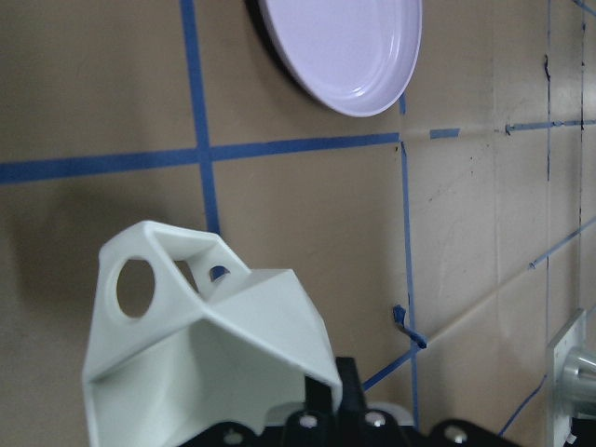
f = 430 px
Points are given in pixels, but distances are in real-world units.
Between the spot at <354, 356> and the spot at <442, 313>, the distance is 166 millimeters.
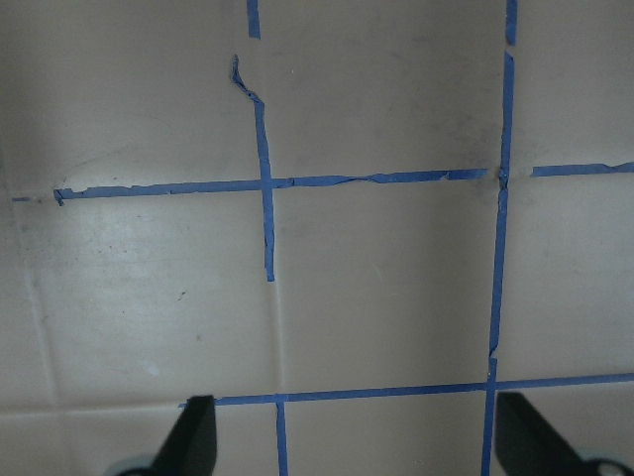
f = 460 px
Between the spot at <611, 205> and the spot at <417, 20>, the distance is 264 millimeters.
